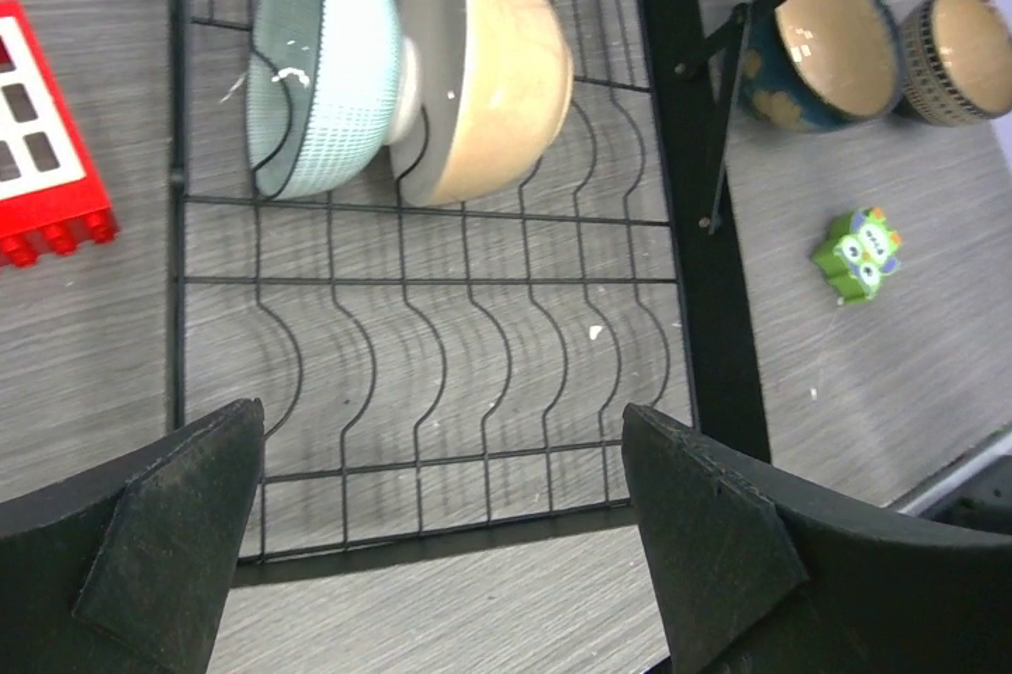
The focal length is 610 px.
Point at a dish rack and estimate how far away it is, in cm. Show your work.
Pixel: (444, 337)
Opposite edges: (168, 292), (743, 283)
Apparent size = sqrt((743 - 168)**2 + (292 - 283)**2) = 575 px
Physical size ~ 28.7 cm
Distance from the camera = focal length * physical size / apparent size = 610 * 28.7 / 575 = 30.4 cm
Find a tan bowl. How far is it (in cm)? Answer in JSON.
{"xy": [494, 55], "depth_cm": 23.0}
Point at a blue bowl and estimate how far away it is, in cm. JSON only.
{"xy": [821, 63], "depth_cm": 39.4}
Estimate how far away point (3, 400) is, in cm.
25.1
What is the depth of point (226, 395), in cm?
28.3
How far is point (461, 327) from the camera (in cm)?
33.3
